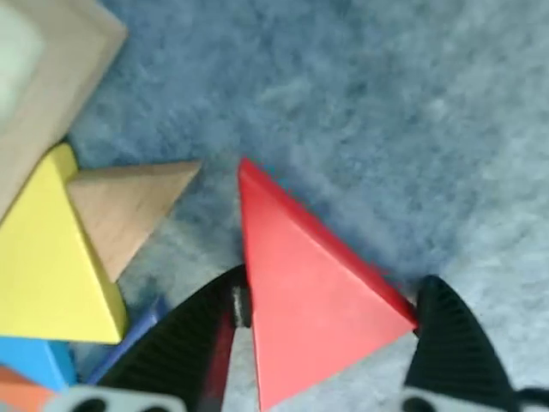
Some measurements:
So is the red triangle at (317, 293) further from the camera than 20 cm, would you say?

no

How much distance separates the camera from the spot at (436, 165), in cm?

9.6

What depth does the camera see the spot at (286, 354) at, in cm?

11.8

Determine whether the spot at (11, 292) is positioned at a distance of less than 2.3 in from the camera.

no

